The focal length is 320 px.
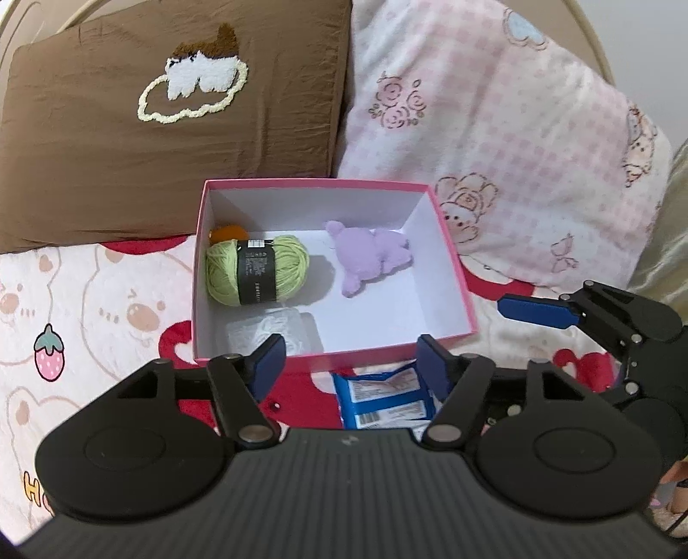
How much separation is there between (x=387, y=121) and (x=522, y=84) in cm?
18.7

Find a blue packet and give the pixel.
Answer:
(382, 397)

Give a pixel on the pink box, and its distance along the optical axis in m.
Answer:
[331, 354], 0.278 m

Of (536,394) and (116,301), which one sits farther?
(116,301)

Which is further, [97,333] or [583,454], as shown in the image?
[97,333]

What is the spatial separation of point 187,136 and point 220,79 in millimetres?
79

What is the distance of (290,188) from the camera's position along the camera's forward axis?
14.51 inches

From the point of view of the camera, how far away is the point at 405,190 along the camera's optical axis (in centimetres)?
40.6

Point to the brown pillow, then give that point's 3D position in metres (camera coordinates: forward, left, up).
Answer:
(172, 129), at (0.320, 0.208, 0.165)

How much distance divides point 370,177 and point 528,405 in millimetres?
381

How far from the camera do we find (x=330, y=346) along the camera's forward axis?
0.383m

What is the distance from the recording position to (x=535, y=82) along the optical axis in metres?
0.310

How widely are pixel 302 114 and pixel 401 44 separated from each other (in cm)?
14.7

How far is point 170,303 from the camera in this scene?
365 mm

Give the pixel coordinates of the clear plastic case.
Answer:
[252, 330]

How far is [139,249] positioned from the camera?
0.387m

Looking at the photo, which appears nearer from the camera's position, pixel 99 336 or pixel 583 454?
pixel 583 454

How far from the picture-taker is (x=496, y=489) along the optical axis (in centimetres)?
4.3

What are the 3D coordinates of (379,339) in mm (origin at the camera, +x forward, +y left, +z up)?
(400, -42, -91)

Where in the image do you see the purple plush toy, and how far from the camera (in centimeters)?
(372, 258), 41.5 centimeters

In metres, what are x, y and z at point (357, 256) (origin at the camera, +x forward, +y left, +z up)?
(0.414, -0.015, 0.013)

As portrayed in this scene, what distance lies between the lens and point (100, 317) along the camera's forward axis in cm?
32.7

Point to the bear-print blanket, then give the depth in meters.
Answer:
(86, 301), 0.330 meters
